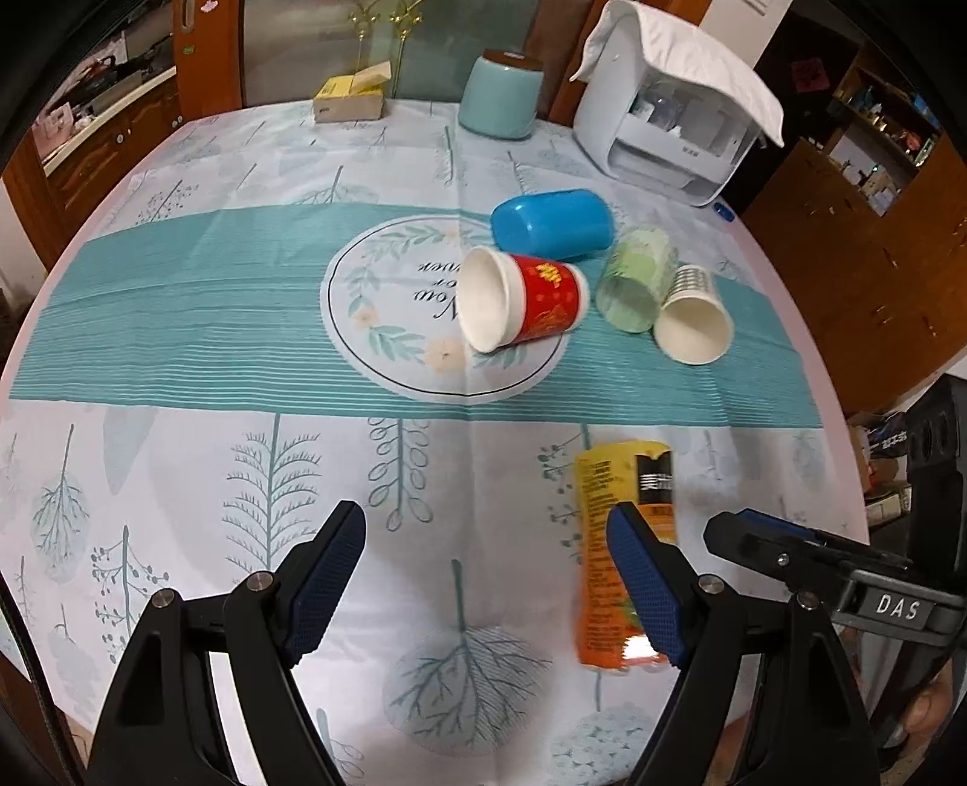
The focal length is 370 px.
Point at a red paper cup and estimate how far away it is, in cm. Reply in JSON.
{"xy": [512, 298], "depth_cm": 21.2}
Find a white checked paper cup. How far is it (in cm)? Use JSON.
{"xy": [693, 326], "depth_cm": 28.6}
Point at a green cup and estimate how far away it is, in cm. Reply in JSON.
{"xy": [639, 271], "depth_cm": 26.3}
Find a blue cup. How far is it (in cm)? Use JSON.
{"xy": [555, 225], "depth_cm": 27.7}
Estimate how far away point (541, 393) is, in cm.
25.9
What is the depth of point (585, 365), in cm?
28.0
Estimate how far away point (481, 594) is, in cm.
19.2
